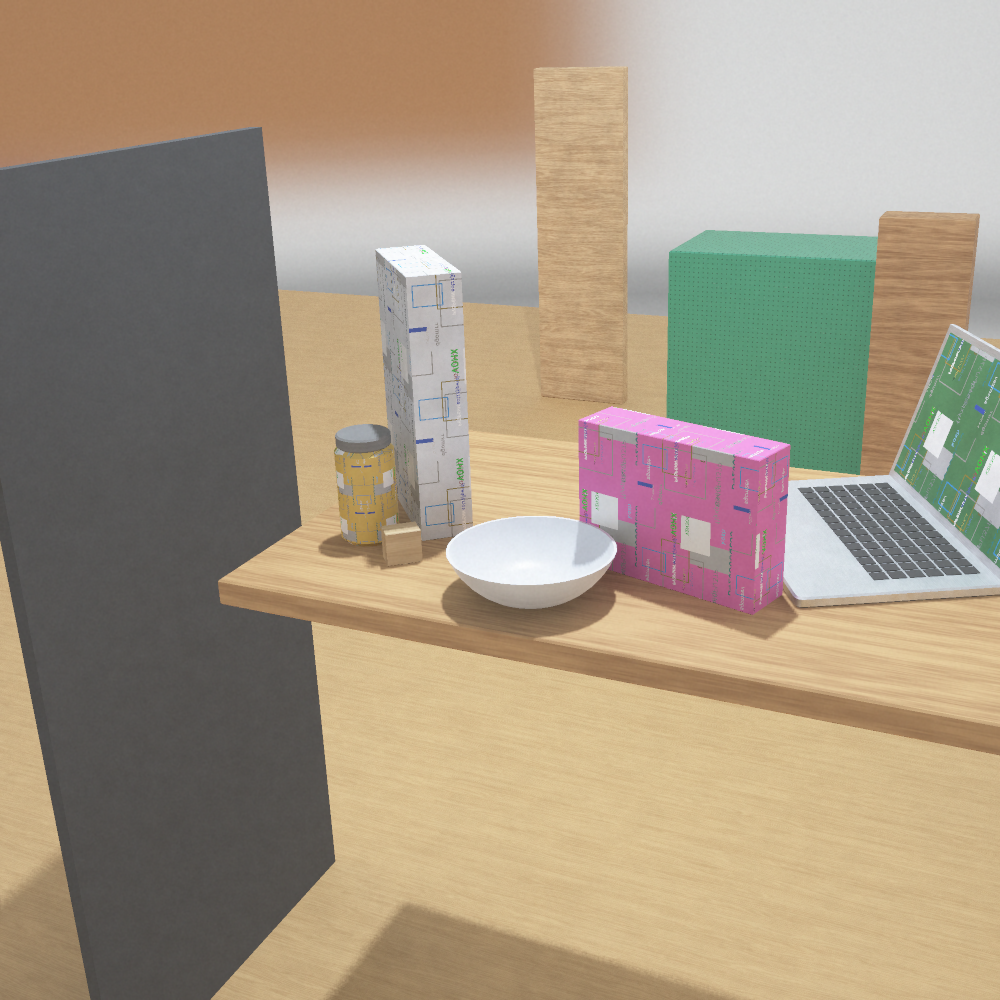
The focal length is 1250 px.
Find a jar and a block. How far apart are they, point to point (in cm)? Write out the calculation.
Jar: pixel (365, 483), depth ≈ 139.3 cm
Block: pixel (401, 543), depth ≈ 136.9 cm
Offset across the image ≈ 7.8 cm
Depth offset = 139.3 - 136.9 = 2.4 cm
Distance = √(offset across the image² + depth offset²) = √(7.8² + 2.4²) = 8.2 cm
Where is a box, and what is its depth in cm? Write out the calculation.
Location: (426, 387)
Edge pixels: (417, 245), (437, 538)
Apparent size = √((437 - 417)² + (538 - 245)²) = 294 px
Real size ≈ 34.3 cm
Depth = focal length × real size / apparent size = 1250 × 34.3 / 294 = 145.8 cm
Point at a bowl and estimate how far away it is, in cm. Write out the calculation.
Location: (531, 559)
Edge pixels: (450, 562), (611, 562)
Apparent size = 611 - 450 = 161 px
Real size ≈ 16.6 cm
Depth = focal length × real size / apparent size = 1250 × 16.6 / 161 = 128.9 cm
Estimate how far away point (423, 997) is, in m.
1.942
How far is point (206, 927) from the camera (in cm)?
191.9
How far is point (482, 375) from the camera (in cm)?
521.5
